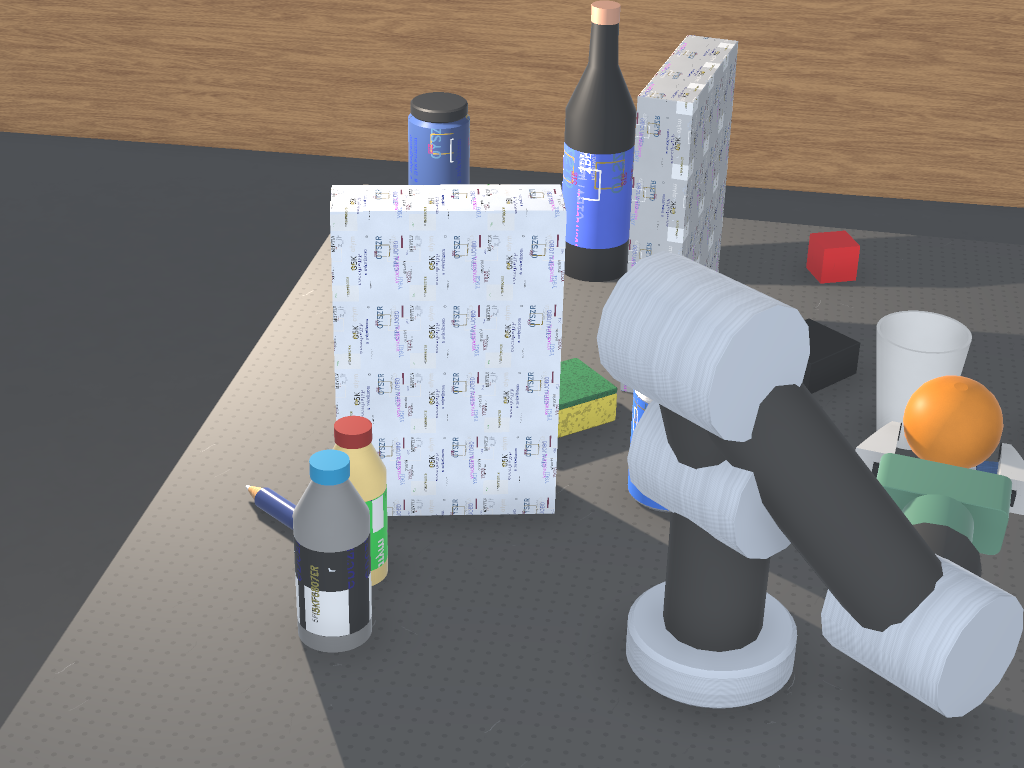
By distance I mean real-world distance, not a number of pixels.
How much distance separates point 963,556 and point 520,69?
302.1 cm

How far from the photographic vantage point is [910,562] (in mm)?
1245

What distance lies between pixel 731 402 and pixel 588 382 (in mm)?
515

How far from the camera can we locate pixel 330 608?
53.03 inches

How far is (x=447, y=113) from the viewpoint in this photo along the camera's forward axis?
200.3 cm

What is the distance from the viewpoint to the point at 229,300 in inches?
144.01

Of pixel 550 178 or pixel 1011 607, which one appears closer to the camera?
pixel 1011 607

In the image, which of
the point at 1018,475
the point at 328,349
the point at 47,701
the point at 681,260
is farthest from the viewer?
the point at 328,349

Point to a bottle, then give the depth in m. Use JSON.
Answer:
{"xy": [599, 158], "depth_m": 1.881}

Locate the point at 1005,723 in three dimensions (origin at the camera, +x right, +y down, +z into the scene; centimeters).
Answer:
(36.5, 25.1, 131.1)

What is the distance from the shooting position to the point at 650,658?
1321 mm

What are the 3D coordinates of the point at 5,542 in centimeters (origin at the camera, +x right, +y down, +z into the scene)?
(-82.2, 25.7, 287.5)

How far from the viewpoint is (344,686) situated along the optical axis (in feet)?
4.369

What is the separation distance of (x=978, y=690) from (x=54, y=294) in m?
2.738

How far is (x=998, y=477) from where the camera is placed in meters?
1.403

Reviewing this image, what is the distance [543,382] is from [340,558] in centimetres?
25.4

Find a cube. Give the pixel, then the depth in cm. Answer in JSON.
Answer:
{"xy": [833, 256], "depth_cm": 194.8}

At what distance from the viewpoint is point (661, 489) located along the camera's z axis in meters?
1.278
